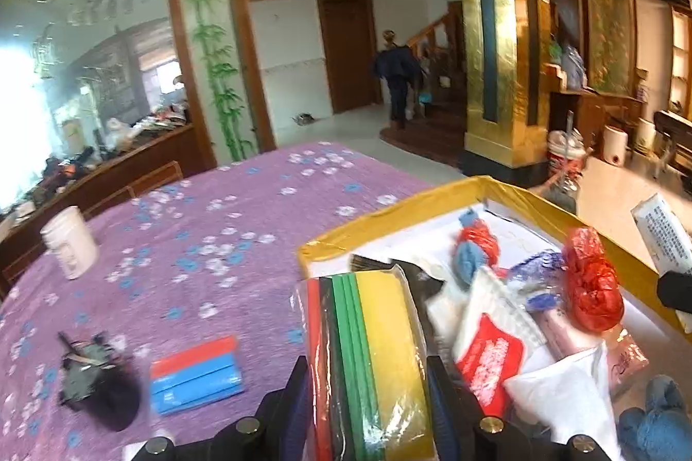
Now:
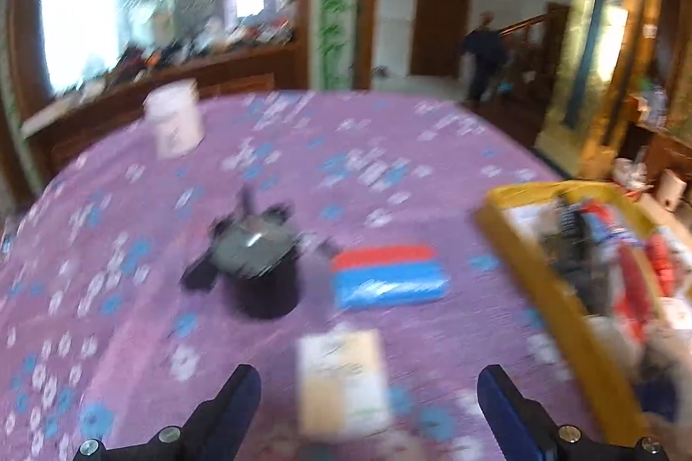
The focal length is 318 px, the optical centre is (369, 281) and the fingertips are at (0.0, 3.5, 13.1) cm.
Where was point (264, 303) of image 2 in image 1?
[110, 418]
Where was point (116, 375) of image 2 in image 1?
out of view
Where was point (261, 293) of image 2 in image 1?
[106, 410]
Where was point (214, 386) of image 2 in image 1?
out of view
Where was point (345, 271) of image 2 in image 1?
[159, 379]
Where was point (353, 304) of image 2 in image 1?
[167, 409]
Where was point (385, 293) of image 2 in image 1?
[186, 396]
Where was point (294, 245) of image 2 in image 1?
[105, 368]
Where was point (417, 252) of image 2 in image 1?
[212, 350]
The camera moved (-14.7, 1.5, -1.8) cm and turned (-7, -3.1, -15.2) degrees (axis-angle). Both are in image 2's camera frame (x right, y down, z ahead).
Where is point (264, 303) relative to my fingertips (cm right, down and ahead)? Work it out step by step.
Match in image 1: (110, 418)
Lens distortion: too large to triangulate
Depth ≈ 20.1 cm
Right of the camera ≈ -6.9 cm
Down from the camera ≈ 1.4 cm
From the fingertips = (right, down, depth) - fingertips = (-6.9, 1.4, 20.1) - (0.0, 3.5, 13.1) = (-6.9, -2.1, 7.0) cm
Between the fingers? no
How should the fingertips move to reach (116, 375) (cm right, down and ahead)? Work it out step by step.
Match in image 1: out of view, so can't triangulate
Depth ≈ 16.5 cm
Right of the camera ≈ -18.0 cm
Down from the camera ≈ 6.7 cm
From the fingertips = (right, down, depth) - fingertips = (-18.0, 6.7, 16.5) - (0.0, 3.5, 13.1) = (-18.0, 3.2, 3.4) cm
Between the fingers? no
